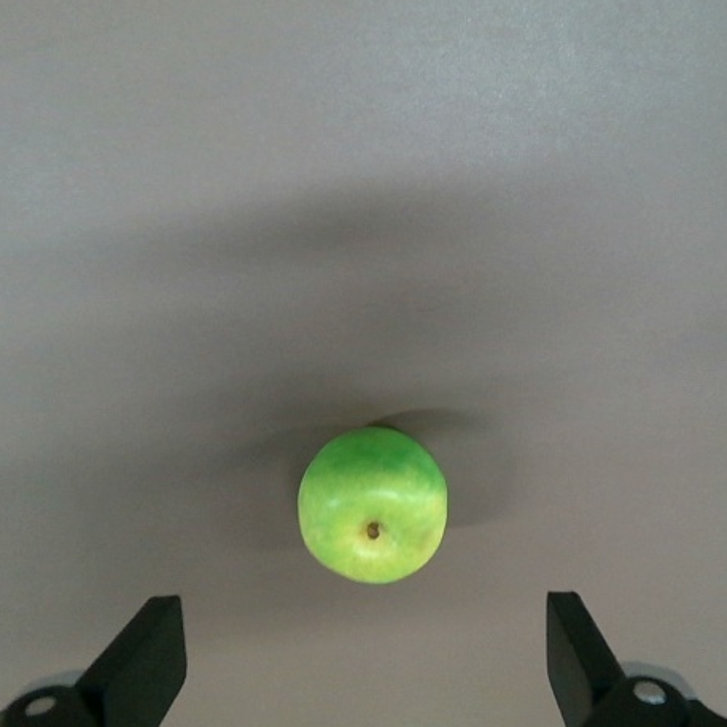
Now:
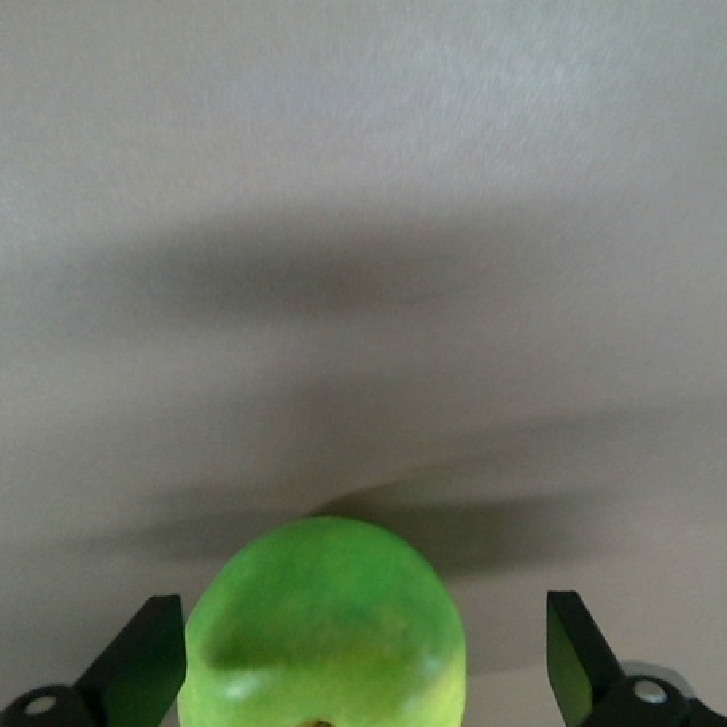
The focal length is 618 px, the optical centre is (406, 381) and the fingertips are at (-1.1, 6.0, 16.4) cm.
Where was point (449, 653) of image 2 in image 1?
[439, 491]
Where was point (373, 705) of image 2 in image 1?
[400, 510]
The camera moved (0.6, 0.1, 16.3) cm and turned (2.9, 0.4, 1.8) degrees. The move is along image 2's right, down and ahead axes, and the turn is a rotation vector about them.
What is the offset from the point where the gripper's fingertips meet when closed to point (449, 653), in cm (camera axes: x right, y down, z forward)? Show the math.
Match in image 1: (439, 491)
Lens distortion: small
Corrected for the turn = (439, 491) rotated by (-2.9, -0.4, -1.8) degrees = (439, 523)
Disparity in y = 523 - 653 = -130 px
Pixels from centre = 523 - 381 = 142 px
Depth = (focal length * move down - pixels from centre * move ahead) / disparity = (618 * 0.1 - 142 * 16.3) / (-130) = (61.8 - 2314.6) / (-130) = -2252.8 / (-130) = 17.3 cm
Right of the camera = (x - centre x) * depth / focal length = (449 - 406) * 17.3 / 618 = 1.2 cm
Down from the camera = (y - centre y) * depth / focal length = (653 - 381) * 17.3 / 618 = 7.6 cm
From the fingertips = (right, down, depth) - fingertips = (1.2, 7.6, 17.3) - (-1.1, 6.0, 16.4) = (2.3, 1.6, 0.9) cm
Is that point where the fingertips would close? no
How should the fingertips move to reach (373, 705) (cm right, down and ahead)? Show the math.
Match in image 1: (400, 510)
Lens distortion: small
Corrected for the turn = (400, 510) rotated by (-2.9, -0.4, -1.8) degrees = (400, 543)
Disparity in y = 543 - 705 = -162 px
Pixels from centre = 543 - 381 = 162 px
Depth = (focal length * move down - pixels from centre * move ahead) / disparity = (618 * 0.1 - 162 * 16.3) / (-162) = (61.8 - 2640.6) / (-162) = -2578.8 / (-162) = 15.9 cm
Right of the camera = (x - centre x) * depth / focal length = (373 - 406) * 15.9 / 618 = -0.8 cm
Down from the camera = (y - centre y) * depth / focal length = (705 - 381) * 15.9 / 618 = 8.3 cm
From the fingertips = (right, down, depth) - fingertips = (-0.8, 8.3, 15.9) - (-1.1, 6.0, 16.4) = (0.3, 2.3, -0.5) cm
Is that point where the fingertips would close? no
